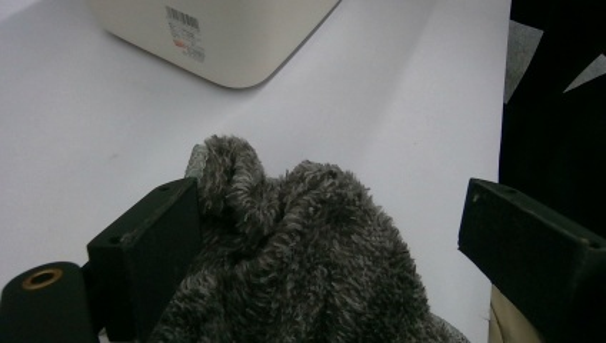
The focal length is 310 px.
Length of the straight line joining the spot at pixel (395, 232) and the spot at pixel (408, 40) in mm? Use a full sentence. The segment joining the spot at pixel (395, 232) and the spot at pixel (408, 40) has a length of 248 mm.
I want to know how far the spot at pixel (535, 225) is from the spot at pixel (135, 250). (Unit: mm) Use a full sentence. Between the spot at pixel (535, 225) and the spot at pixel (135, 250), the distance is 87 mm.
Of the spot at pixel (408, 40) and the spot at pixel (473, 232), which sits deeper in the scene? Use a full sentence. Of the spot at pixel (408, 40) and the spot at pixel (473, 232), the one sitting further away is the spot at pixel (408, 40).
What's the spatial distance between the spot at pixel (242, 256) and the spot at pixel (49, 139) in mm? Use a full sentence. From the spot at pixel (242, 256) to the spot at pixel (49, 139) it is 185 mm.
